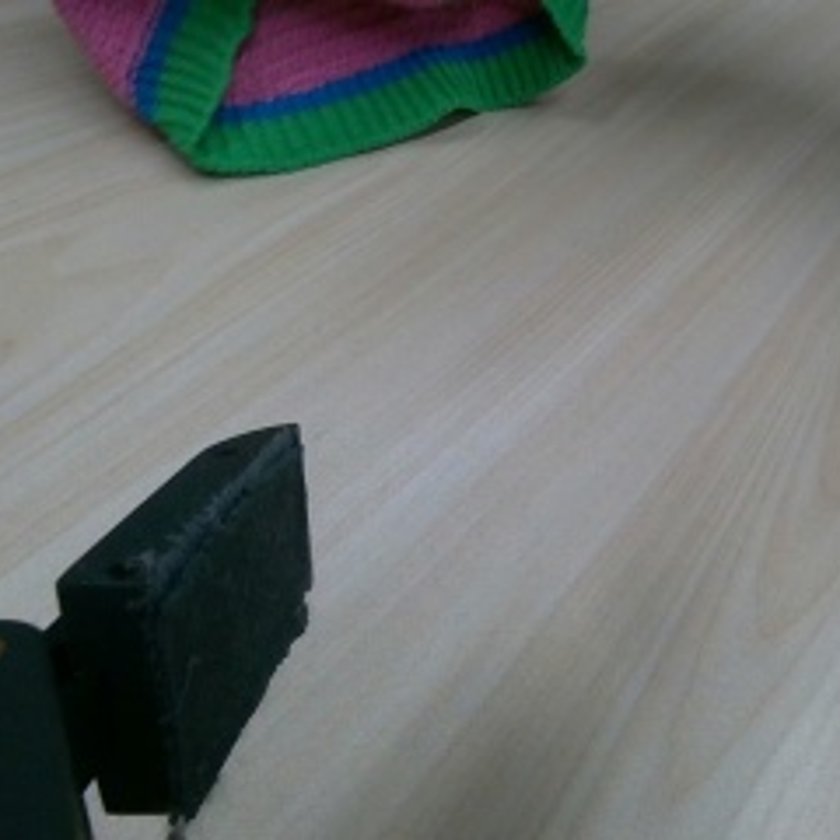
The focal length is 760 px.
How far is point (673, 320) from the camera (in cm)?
21.5
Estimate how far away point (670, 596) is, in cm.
16.2
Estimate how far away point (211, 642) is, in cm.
7.2
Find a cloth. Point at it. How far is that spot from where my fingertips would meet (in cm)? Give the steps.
Where the fingertips would meet: at (600, 470), depth ≈ 11.4 cm
Cloth: at (281, 85), depth ≈ 23.2 cm
Forward = object depth − fingertip depth = 23.2 − 11.4 = 11.8 cm
Right of the fingertips ≈ -8.8 cm
Down from the fingertips ≈ -11.0 cm
Total distance = √(forward² + right² + down²) = √(11.8² + (-8.8)² + (-11.0)²) = 18.4 cm
